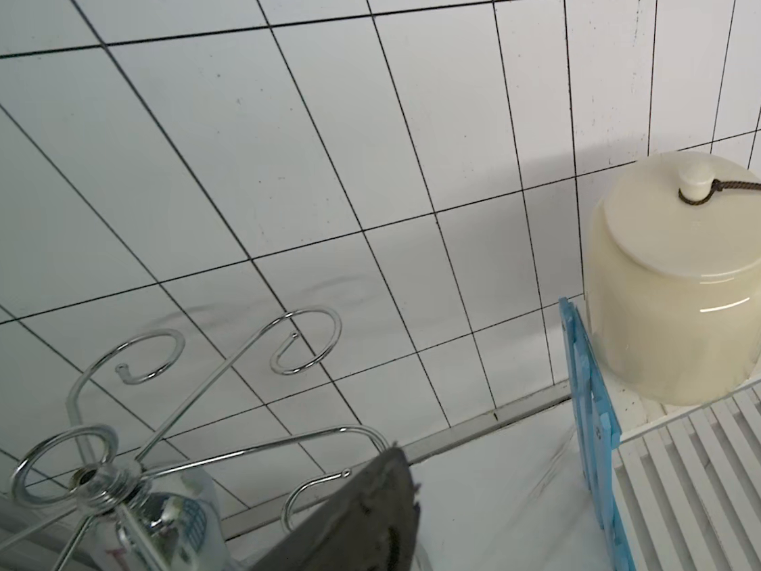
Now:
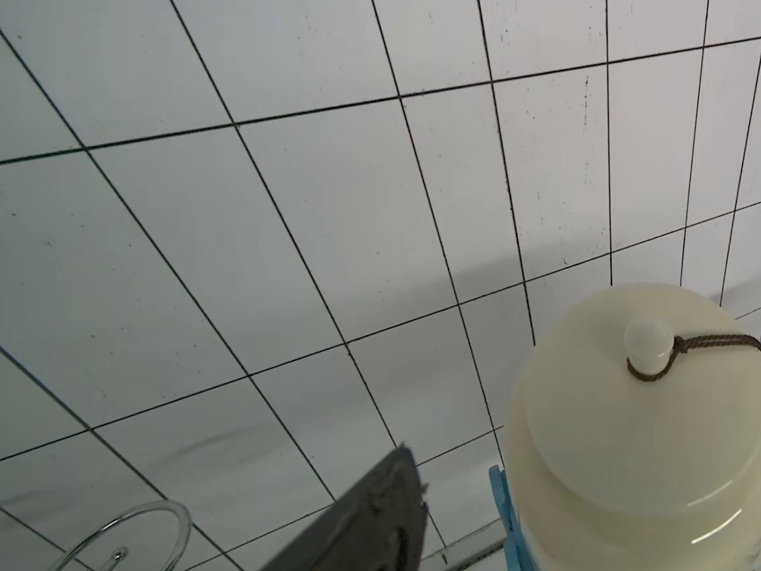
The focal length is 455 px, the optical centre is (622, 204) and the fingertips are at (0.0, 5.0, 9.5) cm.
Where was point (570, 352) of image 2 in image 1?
[637, 185]
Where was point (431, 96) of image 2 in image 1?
[516, 2]
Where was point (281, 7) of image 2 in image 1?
out of view
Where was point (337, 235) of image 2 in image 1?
[437, 118]
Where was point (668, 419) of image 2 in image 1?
[707, 228]
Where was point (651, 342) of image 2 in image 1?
[697, 176]
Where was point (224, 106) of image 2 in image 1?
out of view
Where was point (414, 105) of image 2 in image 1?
[503, 10]
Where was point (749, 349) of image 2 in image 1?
out of view
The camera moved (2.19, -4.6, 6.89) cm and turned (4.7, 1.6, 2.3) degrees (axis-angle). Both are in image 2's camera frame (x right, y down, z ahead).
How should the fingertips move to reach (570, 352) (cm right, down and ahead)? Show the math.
Same point in image 1: (637, 185)
Lens distortion: small, but non-square pixels can throw off triangulation
Depth ≈ 19.2 cm
Right of the camera ≈ -2.2 cm
Down from the camera ≈ 5.9 cm
Offset = (right, down, depth) − fingertips = (-2.2, 5.9, 19.2) − (0.0, 5.0, 9.5) = (-2.2, 0.9, 9.7) cm
Between the fingers? no
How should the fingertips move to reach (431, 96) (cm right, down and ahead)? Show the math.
Same point in image 1: (516, 2)
Lens distortion: small
With the camera's turn undone = (516, 2) rotated by (-4.7, -1.6, -2.3) degrees = (499, 48)
Parallax in x = 499 − 431 = 68 px
Pixels from centre = 499 − 622 = -123 px
Depth = (focal length × move right − pixels from centre × move ahead) ÷ parallax = (455 × 2.19 − (-123) × 6.89) ÷ 68 = (996.45 − (-847.47)) ÷ 68 = 1843.92 ÷ 68 = 27.1 cm
Right of the camera ≈ -11.5 cm
Down from the camera ≈ -6.0 cm
Offset = (right, down, depth) − fingertips = (-11.5, -6.0, 27.1) − (0.0, 5.0, 9.5) = (-11.5, -11.0, 17.6) cm
Between the fingers? no
